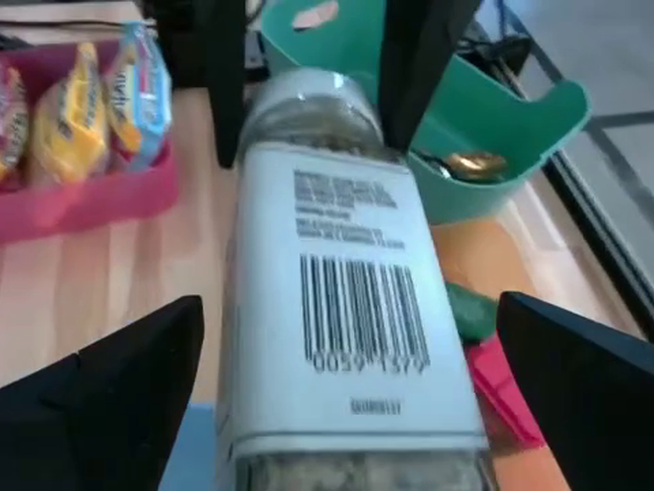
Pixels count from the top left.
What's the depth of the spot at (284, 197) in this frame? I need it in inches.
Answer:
3.7 in
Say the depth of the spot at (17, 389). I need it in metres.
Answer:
0.062 m
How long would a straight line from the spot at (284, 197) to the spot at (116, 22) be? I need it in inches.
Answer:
23.5 in
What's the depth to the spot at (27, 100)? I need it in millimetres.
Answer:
406 mm
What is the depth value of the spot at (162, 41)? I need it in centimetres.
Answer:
45.8 cm
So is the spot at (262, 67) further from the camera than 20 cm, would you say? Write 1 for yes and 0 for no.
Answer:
1
